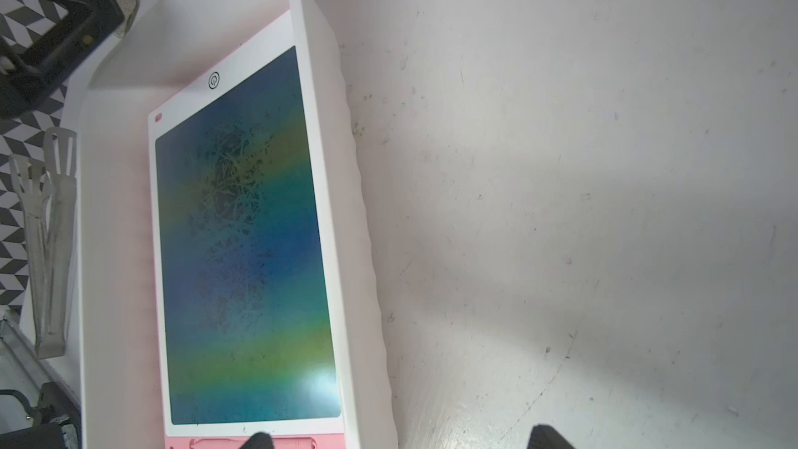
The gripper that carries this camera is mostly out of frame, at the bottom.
Question: Estimate how far the top writing tablet at 244,234 sits to the left or right of the gripper tips. (in cm) Reply in plain English.
Answer: Centering the tool tip on the top writing tablet at 244,234 calls for a sideways translation of 8.4 cm to the left.

Question: depth from camera for the top writing tablet at 244,234
(in cm) Reply in plain English.
Answer: The top writing tablet at 244,234 sits 20.3 cm from the camera.

